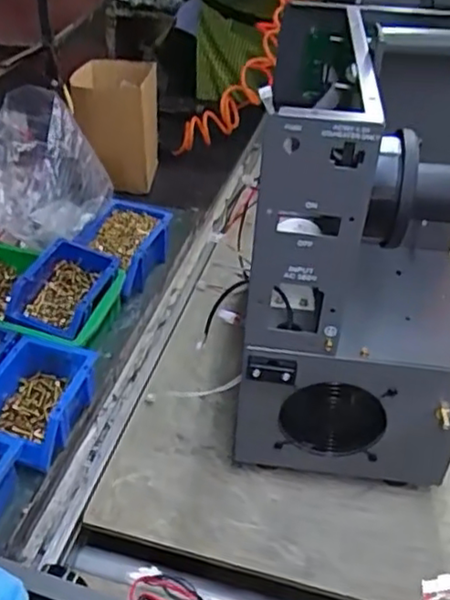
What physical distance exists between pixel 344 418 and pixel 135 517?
26.0cm

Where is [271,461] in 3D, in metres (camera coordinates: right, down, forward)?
(0.054, 0.189, 0.761)

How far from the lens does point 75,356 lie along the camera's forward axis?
0.809 m

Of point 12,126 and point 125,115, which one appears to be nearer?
point 12,126

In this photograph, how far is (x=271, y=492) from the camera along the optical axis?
0.775 metres

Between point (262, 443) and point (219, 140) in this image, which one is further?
point (219, 140)

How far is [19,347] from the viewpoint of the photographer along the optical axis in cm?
81.4

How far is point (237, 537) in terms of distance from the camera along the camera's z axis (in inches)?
28.31

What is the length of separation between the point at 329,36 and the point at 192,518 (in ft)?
1.947

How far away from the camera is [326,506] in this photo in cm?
76.7

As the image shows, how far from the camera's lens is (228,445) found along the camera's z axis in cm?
82.0

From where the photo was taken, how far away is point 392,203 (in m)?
0.583

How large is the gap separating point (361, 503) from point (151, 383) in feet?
1.030

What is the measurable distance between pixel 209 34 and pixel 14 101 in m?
0.888

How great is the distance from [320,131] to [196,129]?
0.890m

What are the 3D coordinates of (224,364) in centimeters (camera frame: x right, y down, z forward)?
(-0.2, 9.4, 94.7)

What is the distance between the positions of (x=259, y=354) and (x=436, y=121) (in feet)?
1.221

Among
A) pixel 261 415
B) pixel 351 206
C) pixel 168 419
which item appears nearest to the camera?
pixel 351 206

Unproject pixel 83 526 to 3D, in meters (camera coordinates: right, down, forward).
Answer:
(-0.159, 0.254, 0.723)

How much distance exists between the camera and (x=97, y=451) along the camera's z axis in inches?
31.81

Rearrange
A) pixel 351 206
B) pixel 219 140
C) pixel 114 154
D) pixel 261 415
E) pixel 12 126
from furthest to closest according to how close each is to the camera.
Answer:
pixel 219 140
pixel 114 154
pixel 12 126
pixel 261 415
pixel 351 206

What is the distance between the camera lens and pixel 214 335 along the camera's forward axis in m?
0.976

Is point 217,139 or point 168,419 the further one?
point 217,139
